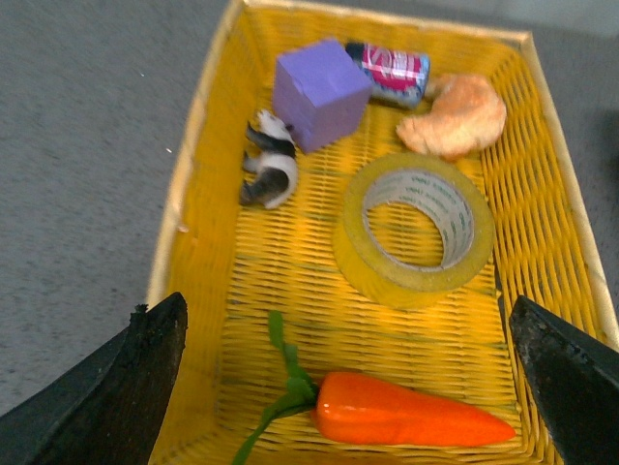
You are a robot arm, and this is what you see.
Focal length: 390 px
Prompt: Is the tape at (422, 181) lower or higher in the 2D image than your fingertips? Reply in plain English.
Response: The tape at (422, 181) is higher in the 2D image.

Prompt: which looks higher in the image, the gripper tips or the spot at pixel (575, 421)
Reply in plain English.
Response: In the image, the gripper tips appear higher than the spot at pixel (575, 421).

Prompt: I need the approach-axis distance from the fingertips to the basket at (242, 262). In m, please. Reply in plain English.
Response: For the fingertips to be even with the basket at (242, 262), the arm must advance 0.165 m.

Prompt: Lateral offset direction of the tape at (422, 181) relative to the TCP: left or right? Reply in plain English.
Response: Relative to the gripper, the tape at (422, 181) is on the right.

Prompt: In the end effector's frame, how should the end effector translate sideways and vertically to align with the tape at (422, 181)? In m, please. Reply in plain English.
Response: The sideways and vertical offset from the gripper's axis to the tape at (422, 181) is 0.077 m to the right and 0.044 m down.

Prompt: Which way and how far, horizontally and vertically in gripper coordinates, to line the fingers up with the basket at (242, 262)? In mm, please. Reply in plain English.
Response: The in-plane displacement from the gripper axis to the basket at (242, 262) amounts to 60 mm to the left and 94 mm down.

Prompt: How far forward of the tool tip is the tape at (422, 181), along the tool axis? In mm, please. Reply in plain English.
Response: Counting only the direction the gripper points, the tape at (422, 181) is ahead of the jaw tips by 199 mm.

